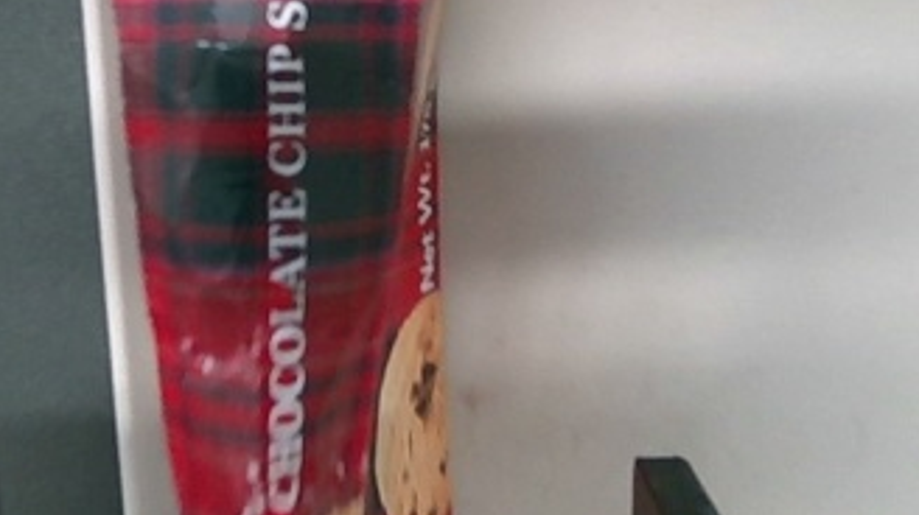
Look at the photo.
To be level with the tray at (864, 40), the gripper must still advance 66mm.
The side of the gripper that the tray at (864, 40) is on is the right.
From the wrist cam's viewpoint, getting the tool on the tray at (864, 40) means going up.
